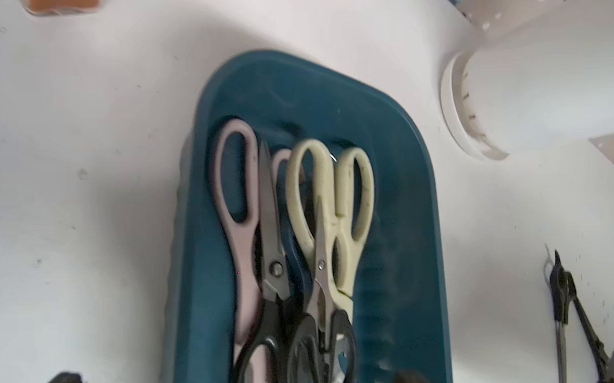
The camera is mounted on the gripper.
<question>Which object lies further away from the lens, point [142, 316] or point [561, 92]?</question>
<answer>Point [561, 92].</answer>
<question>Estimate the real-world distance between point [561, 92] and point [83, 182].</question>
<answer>14.4 inches.</answer>
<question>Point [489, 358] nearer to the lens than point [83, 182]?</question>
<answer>No.</answer>
